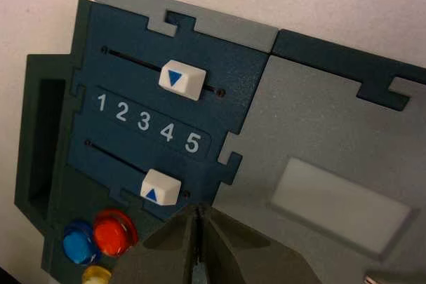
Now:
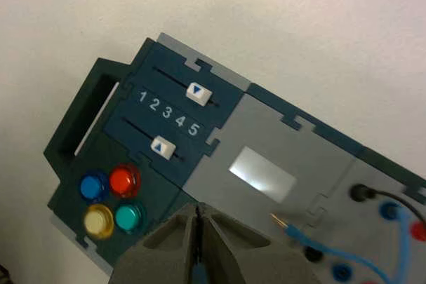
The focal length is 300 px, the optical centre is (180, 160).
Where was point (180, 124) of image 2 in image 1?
[169, 137]
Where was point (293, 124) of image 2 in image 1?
[389, 98]
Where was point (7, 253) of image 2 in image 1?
out of view
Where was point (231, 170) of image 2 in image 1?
[272, 203]
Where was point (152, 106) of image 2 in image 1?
[120, 115]
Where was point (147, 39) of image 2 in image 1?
[80, 1]
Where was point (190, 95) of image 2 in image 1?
[168, 88]
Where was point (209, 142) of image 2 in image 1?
[224, 161]
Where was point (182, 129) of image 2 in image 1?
[173, 145]
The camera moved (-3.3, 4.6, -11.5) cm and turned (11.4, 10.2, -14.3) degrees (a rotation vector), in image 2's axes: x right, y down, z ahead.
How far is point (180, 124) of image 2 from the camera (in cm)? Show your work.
In image 1: (169, 137)
Lens distortion: small
Without the rotation = (169, 137) rotated by (-11.4, -10.2, 14.3) degrees = (114, 188)
Disparity in x = 114 - 180 = -66 px
Pixels from centre = 114 - 180 = -66 px
Depth = (focal length · move right - pixels from centre · move ahead) / disparity = (300 · (-3.3) - (-66) · (-11.5)) / (-66) = (-990 - 759) / (-66) = -1749 / (-66) = 26.5 cm
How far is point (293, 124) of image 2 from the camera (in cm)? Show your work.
In image 1: (389, 98)
Lens distortion: small
Without the rotation = (389, 98) rotated by (-11.4, -10.2, 14.3) degrees = (318, 203)
Disparity in y = 203 - 124 = 79 px
Pixels from centre = 203 - 160 = 43 px
Depth = (focal length · move down - pixels from centre · move ahead) / disparity = (300 · 4.6 - 43 · (-11.5)) / 79 = (1380 - (-494.5)) / 79 = 1874.5 / 79 = 23.7 cm
